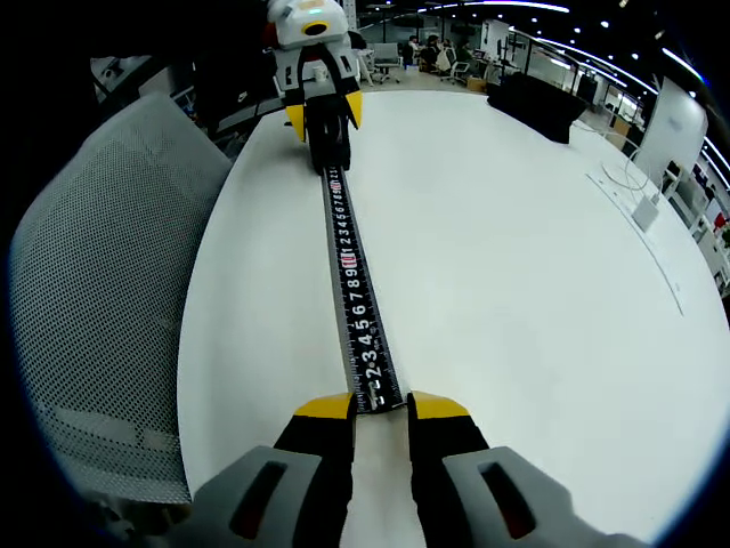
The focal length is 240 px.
**Question:** From the camera, how far is the spot at (513, 351)? I need it in centimeters. Just the number.
**Answer:** 13.9

**Question:** From the camera, how far is the spot at (209, 247)? I need it in centimeters. Just the number.
**Answer:** 20.7

**Question:** From the camera, how far is the spot at (503, 306)? I need it in centimeters. Just the number.
**Answer:** 15.8

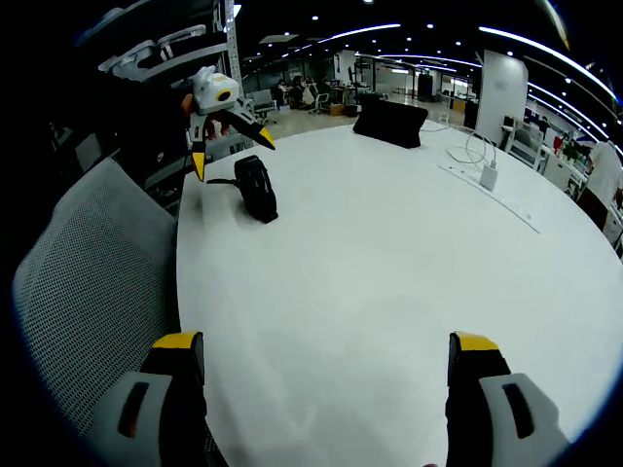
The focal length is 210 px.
**Question:** From the camera, how far is the spot at (482, 276)? I need it in centimeters. Just the number.
**Answer:** 20.6

**Question:** From the camera, how far is the spot at (452, 85)? I need it in centimeters. Just the number.
**Answer:** 341.8

**Question:** From the camera, how far is the spot at (463, 102)? I need it in centimeters. Just the number.
**Answer:** 337.6

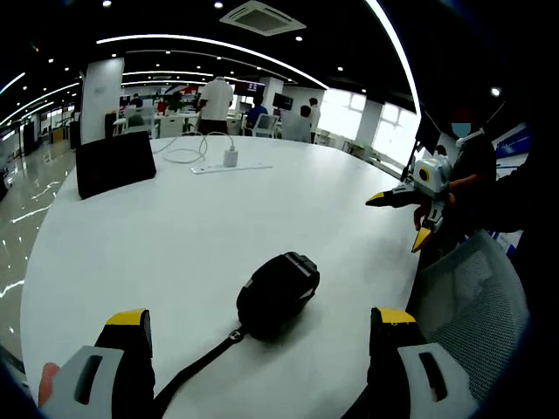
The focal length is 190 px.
**Question:** From the camera, how far is the spot at (380, 174)? I need it in centimeters. Just the number.
**Answer:** 116.6

**Question:** From the camera, how far is the spot at (148, 220)? I need it in centimeters. Just the number.
**Answer:** 27.9

**Question:** From the camera, how far is the spot at (414, 127)? I need it in centimeters. Just the number.
**Answer:** 332.2

